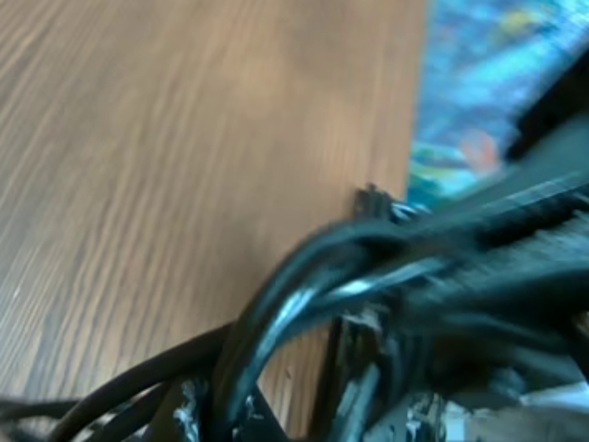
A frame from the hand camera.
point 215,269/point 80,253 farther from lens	point 215,269
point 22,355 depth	28.4 cm
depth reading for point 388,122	57.5 cm
